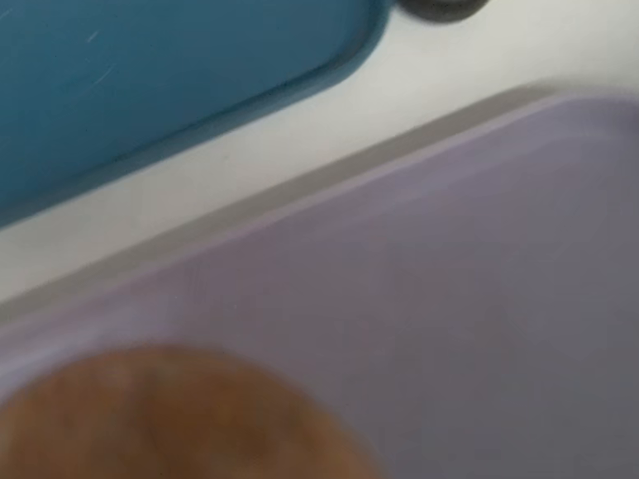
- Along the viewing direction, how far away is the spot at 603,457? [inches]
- 7 inches
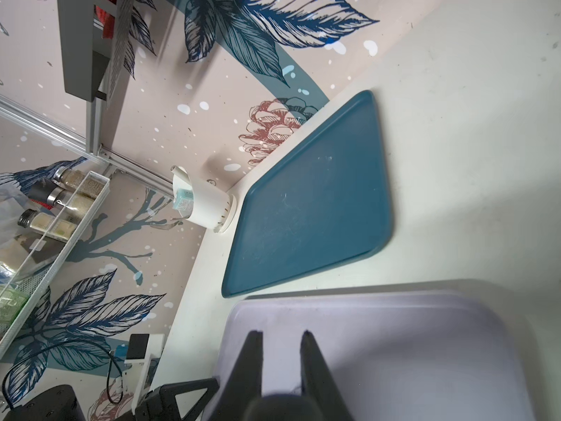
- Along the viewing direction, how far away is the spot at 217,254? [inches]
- 25 inches
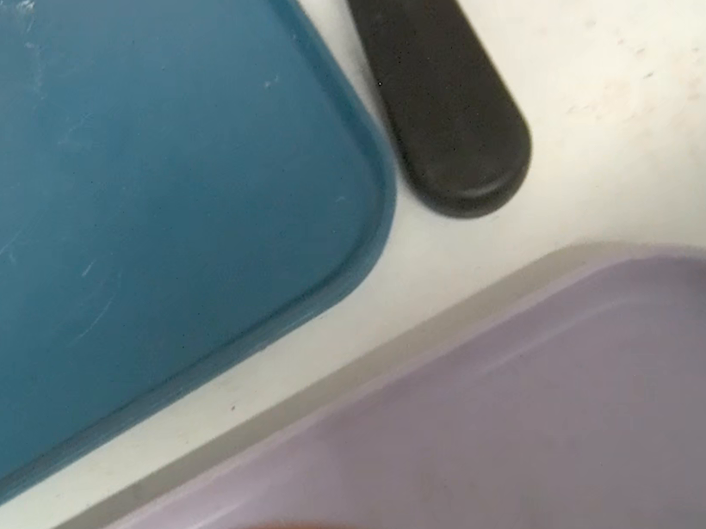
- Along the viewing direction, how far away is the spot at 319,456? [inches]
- 6 inches
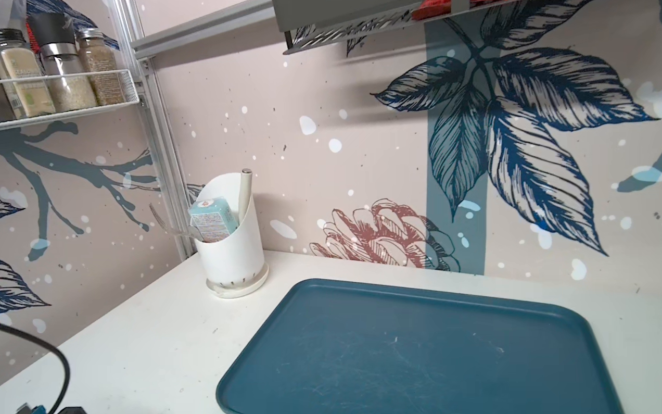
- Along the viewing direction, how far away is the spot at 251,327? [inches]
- 20 inches
